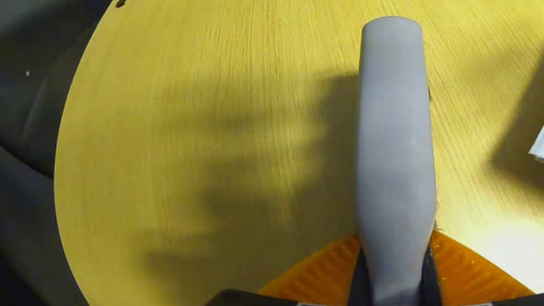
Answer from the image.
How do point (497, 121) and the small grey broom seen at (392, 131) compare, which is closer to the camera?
The small grey broom seen at (392, 131)
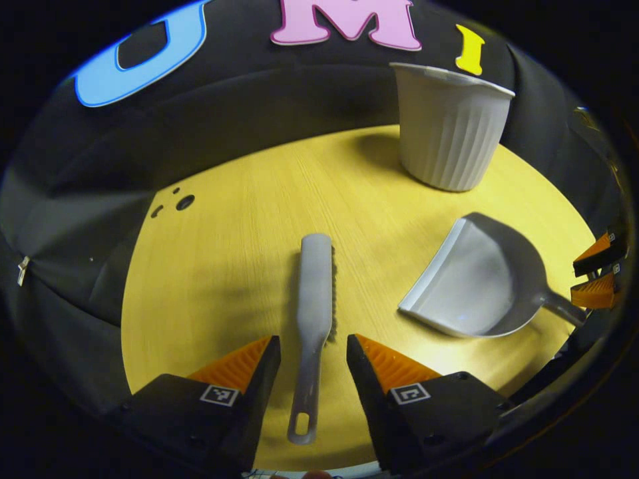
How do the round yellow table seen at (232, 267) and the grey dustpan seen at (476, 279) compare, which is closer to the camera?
The grey dustpan
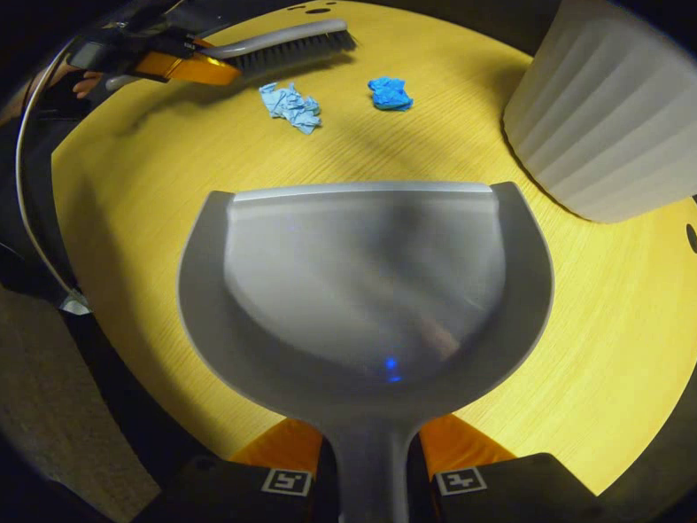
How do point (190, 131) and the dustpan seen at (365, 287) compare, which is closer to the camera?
The dustpan seen at (365, 287)
